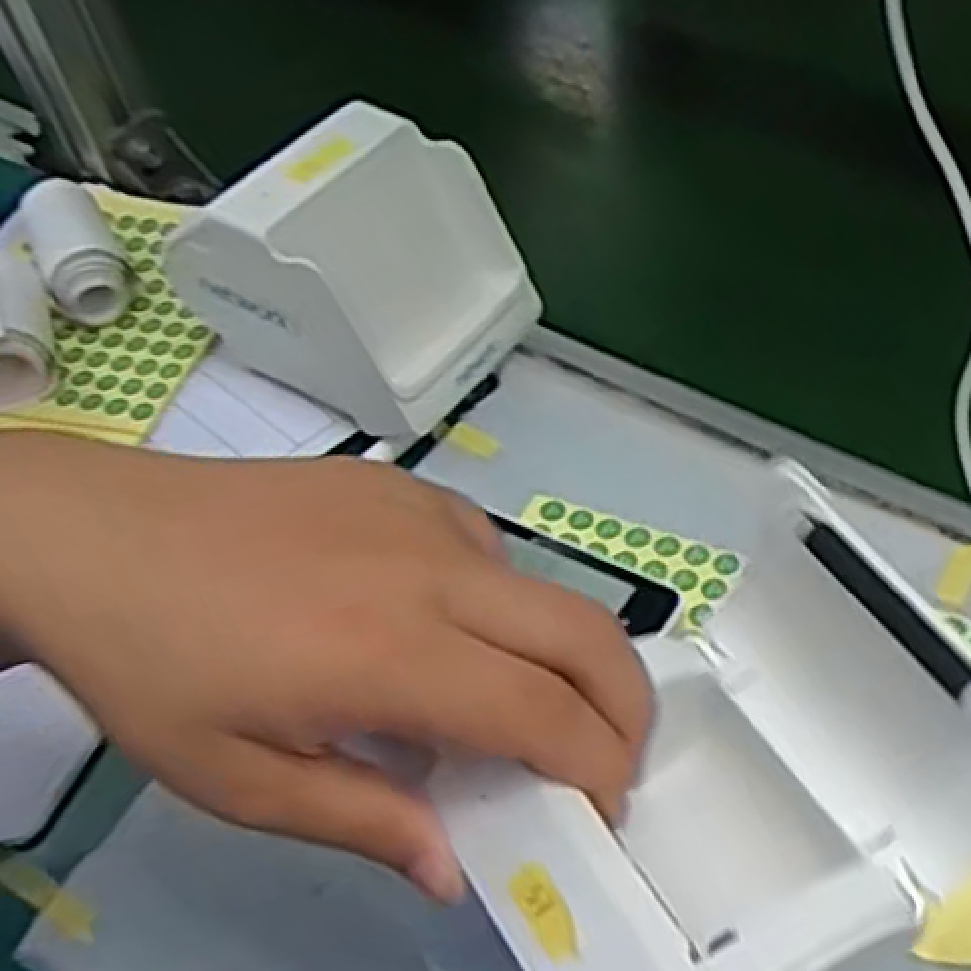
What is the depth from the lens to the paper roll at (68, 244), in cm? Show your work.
Edges: (42, 181), (112, 323)
Real size parallel to the image plane ≈ 7.1 cm
Size in the image = √((112 − 42)² + (323 − 181)²) = 158 px
Focal length ≈ 1230 px
Depth = focal length × real size / size in the image = 1230 × 7.1 / 158 = 55.3 cm
